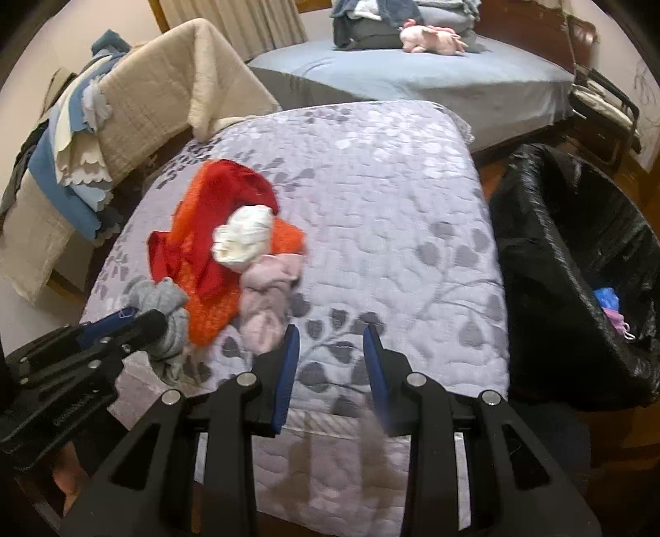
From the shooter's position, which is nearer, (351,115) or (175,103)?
(351,115)

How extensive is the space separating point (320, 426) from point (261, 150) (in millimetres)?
381

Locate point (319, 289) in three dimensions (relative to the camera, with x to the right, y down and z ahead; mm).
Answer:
(-10, 15, 213)

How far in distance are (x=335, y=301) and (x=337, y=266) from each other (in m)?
0.03

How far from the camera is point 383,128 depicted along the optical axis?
328 mm

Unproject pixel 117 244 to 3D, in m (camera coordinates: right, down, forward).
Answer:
(-0.390, -0.049, 0.337)

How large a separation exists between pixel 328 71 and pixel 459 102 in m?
0.48

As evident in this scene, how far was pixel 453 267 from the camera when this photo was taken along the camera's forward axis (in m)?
0.20

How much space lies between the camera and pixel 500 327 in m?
0.16

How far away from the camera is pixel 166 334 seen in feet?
0.45

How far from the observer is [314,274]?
0.22 metres

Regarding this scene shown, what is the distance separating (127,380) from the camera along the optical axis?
19.7 centimetres

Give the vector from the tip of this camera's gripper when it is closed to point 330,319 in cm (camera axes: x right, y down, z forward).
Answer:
(-0.2, 0.1, 6.8)

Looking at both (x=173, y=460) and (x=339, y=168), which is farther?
(x=339, y=168)

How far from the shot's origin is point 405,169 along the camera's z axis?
0.27m

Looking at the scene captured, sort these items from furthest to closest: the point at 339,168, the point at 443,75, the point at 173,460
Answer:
the point at 443,75, the point at 339,168, the point at 173,460

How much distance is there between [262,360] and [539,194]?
26.7 centimetres

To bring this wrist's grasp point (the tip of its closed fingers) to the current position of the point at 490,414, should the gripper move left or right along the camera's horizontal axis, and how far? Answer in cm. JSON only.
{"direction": "right", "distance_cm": 4.7}

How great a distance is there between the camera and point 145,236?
32.1cm

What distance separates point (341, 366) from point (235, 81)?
66.1 cm

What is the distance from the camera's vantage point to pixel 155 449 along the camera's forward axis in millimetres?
42

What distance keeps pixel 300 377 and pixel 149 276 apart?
0.810 feet

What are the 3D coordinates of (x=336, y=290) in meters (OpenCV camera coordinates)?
(0.004, 0.016, 0.209)

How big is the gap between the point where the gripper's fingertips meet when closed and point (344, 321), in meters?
0.07

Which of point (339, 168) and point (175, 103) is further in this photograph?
point (175, 103)

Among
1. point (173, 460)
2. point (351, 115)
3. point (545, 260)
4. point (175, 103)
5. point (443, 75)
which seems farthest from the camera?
point (443, 75)

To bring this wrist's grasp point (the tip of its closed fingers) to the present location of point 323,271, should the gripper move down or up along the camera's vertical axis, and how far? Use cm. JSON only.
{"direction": "up", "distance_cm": 3.7}
